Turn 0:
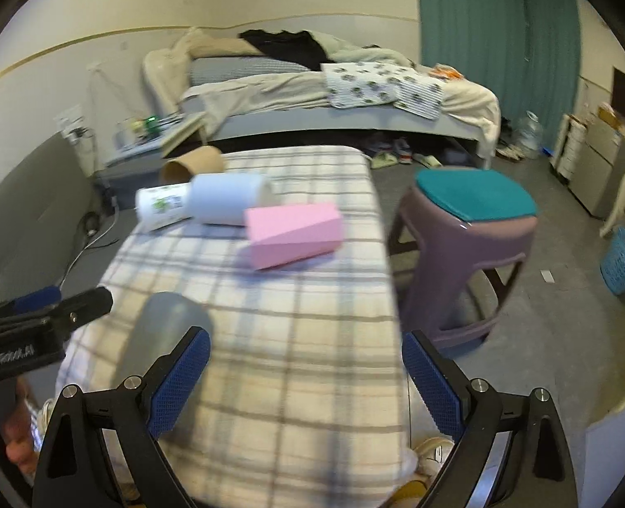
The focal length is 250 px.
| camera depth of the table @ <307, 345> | 212 mm |
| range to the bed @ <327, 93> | 1183 mm |
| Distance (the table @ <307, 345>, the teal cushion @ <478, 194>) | 462 mm |
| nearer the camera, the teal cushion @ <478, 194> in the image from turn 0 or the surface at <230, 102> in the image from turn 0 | the teal cushion @ <478, 194> in the image from turn 0 |
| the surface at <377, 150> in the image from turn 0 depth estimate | 1514 mm |
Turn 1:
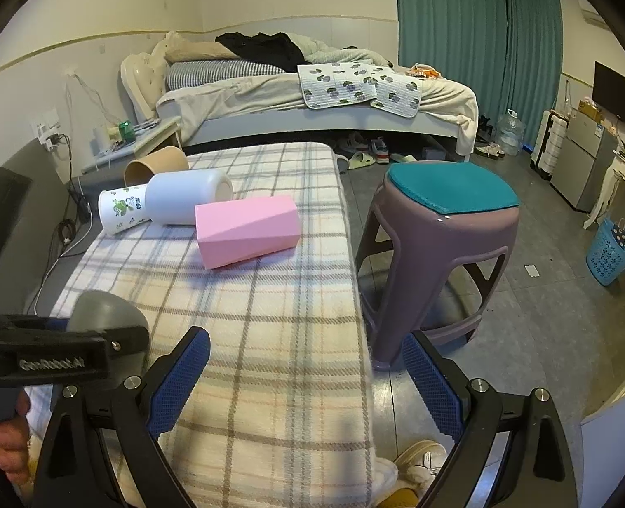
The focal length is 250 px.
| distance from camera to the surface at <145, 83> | 1036 mm |
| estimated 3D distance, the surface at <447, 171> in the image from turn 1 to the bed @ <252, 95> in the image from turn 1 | 1162 mm |
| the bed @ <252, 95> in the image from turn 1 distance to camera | 1180 mm |
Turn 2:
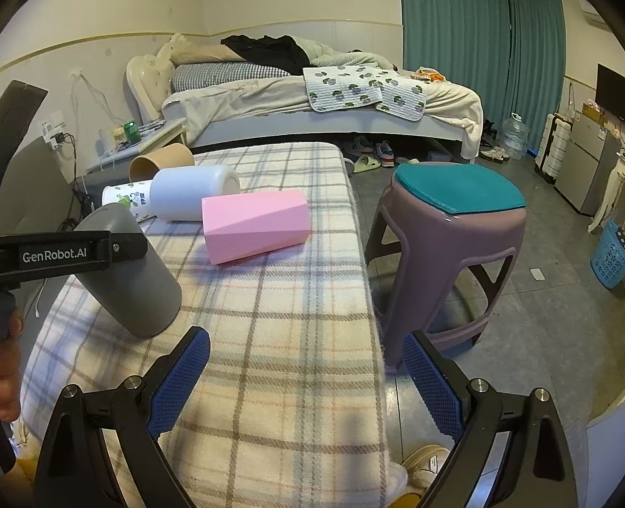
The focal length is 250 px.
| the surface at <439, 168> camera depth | 486 mm |
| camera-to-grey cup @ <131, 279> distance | 149 mm |
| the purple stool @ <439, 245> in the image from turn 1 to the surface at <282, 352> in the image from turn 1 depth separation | 217 mm |
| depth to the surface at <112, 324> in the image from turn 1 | 127 mm |
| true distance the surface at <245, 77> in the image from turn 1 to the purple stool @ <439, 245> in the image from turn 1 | 1404 mm |
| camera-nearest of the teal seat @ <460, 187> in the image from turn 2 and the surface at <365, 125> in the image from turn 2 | the teal seat @ <460, 187> in the image from turn 2 |
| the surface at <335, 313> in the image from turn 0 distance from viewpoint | 233 mm |
